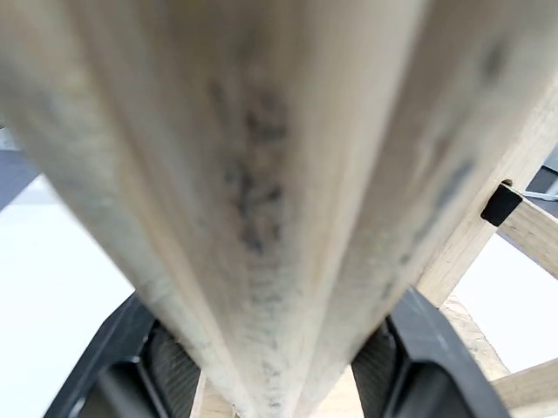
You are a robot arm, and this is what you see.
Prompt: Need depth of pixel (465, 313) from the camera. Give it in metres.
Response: 0.282 metres

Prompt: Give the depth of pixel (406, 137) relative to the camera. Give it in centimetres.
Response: 3.5 centimetres

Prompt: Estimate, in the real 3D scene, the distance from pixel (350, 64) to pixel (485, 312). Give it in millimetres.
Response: 361 millimetres

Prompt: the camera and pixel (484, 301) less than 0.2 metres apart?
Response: No

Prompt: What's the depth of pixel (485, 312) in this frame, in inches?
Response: 11.5 inches

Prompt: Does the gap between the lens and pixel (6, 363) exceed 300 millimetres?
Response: No

